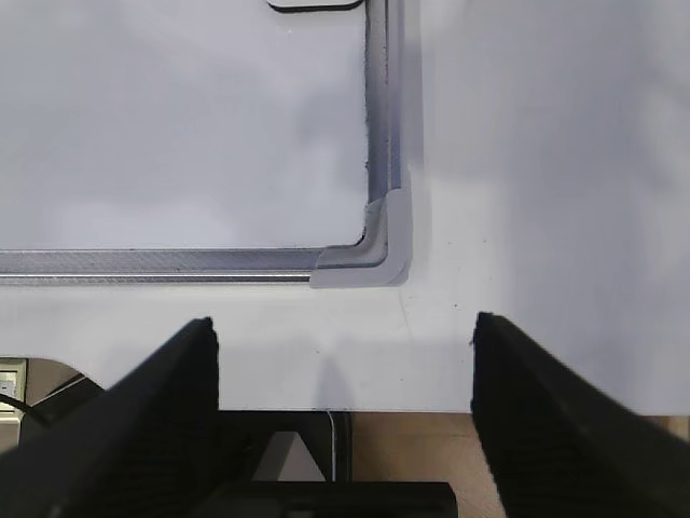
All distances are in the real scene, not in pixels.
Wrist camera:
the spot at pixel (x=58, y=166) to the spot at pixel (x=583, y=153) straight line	11 in
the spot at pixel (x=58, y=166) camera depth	11 in
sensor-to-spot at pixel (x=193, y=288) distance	11 in
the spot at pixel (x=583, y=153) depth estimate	11 in
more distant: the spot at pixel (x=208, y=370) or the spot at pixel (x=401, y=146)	the spot at pixel (x=401, y=146)
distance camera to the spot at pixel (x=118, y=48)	12 in
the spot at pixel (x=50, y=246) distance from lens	11 in
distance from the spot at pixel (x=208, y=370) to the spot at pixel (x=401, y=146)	8 in
